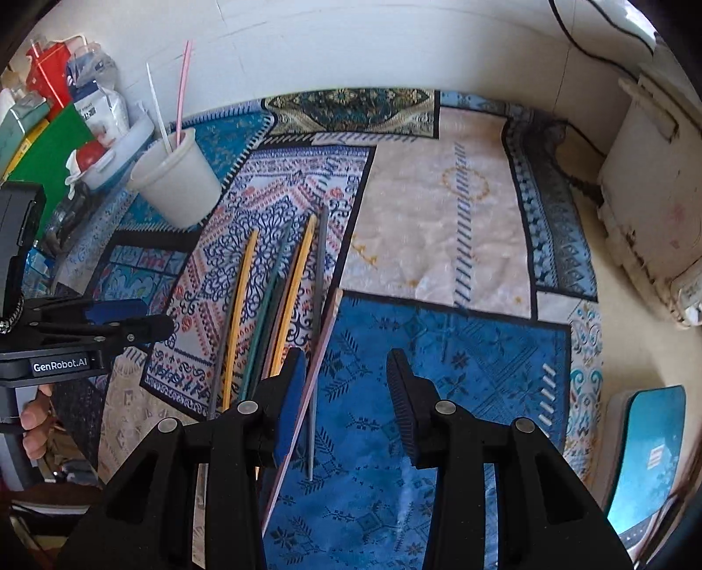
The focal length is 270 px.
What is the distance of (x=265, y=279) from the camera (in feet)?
0.77

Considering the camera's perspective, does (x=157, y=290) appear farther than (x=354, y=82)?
No

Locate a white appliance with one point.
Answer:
(650,197)

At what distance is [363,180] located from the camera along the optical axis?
27.0cm

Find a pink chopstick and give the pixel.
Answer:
(314, 373)

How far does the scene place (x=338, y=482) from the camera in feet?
0.51

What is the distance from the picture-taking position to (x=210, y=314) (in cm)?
22.8

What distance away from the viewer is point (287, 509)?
0.15 m

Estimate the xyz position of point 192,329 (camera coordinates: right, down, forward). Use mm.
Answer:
(-141, 37, 224)

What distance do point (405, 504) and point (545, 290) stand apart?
8.10 inches

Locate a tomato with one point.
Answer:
(88, 160)

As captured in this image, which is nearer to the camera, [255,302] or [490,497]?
[490,497]

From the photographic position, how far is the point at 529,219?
0.22 metres

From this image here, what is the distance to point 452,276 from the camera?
210 millimetres

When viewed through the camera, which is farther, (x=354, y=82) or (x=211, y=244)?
(x=354, y=82)

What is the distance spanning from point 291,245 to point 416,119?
0.813 feet

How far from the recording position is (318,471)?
161 mm

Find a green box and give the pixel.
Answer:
(48,149)

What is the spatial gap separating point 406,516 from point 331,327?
15.7 centimetres

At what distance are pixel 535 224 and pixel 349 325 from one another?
0.21 m

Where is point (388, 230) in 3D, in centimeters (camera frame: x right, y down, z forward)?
(4.0, -5.3, 23.7)
